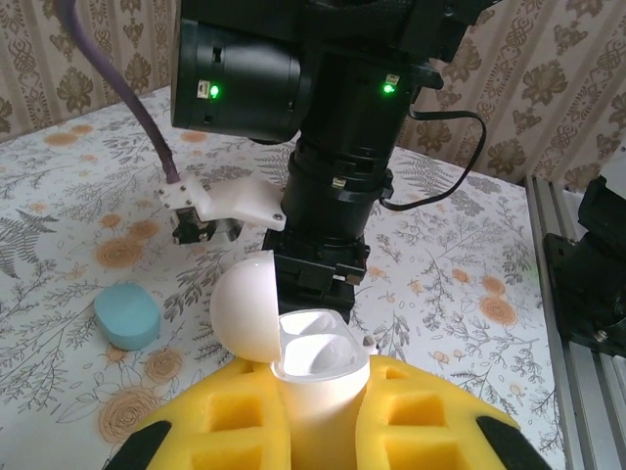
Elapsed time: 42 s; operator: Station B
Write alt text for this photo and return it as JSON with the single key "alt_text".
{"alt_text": "A robot gripper holds a small case with its lid flipped open above a floral-patterned surface, with a black robot arm behind it."}
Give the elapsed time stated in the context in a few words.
42 s
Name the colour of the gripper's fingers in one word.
Yellow
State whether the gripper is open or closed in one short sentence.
The gripper is closed around an object.
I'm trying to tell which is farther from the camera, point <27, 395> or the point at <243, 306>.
Point <27, 395>
